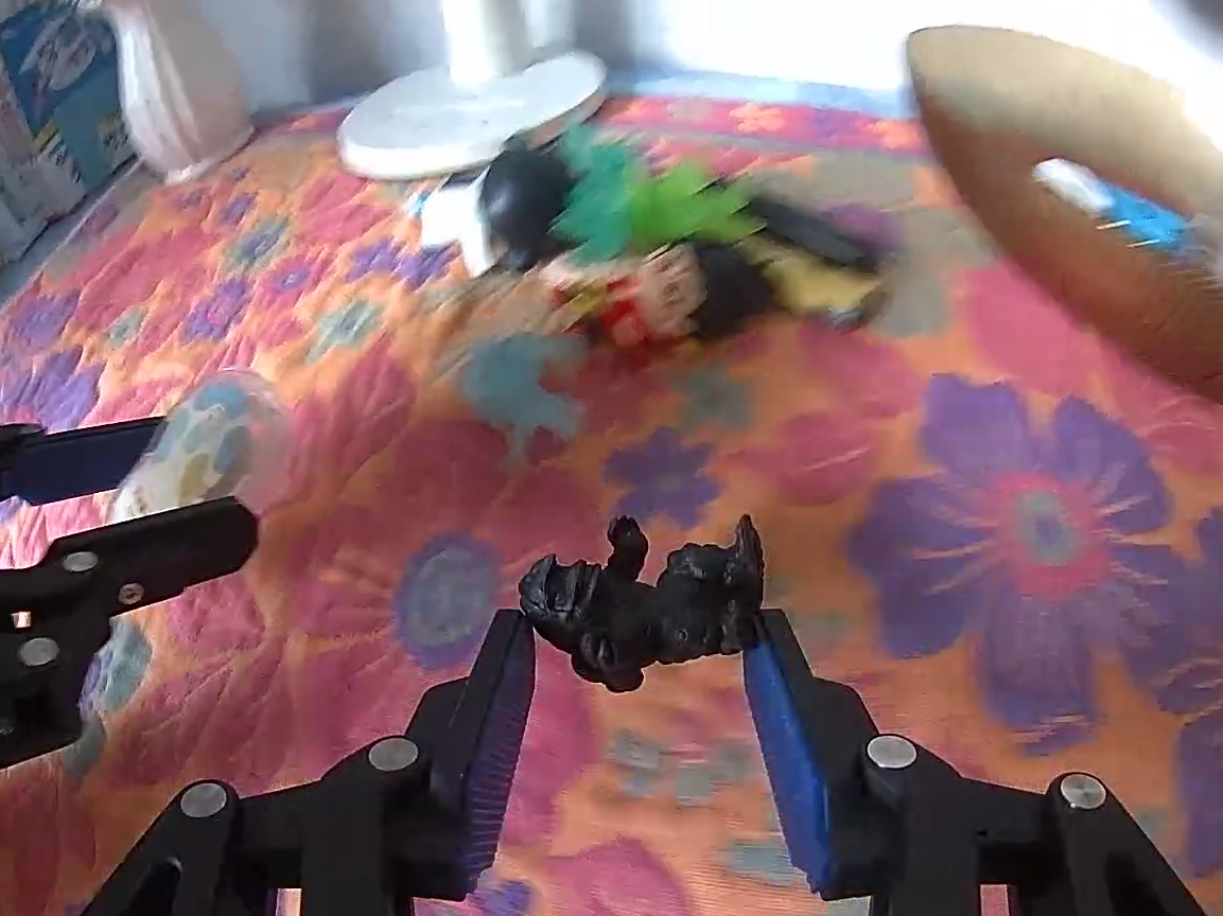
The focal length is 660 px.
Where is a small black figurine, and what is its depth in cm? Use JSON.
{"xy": [645, 612], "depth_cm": 11.7}
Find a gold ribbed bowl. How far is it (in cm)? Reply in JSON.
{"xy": [1134, 261], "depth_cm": 13.0}
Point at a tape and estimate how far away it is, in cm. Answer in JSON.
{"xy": [210, 452], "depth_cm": 13.7}
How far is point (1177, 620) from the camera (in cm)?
13.1
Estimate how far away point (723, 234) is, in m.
0.203
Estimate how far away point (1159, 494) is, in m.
0.156
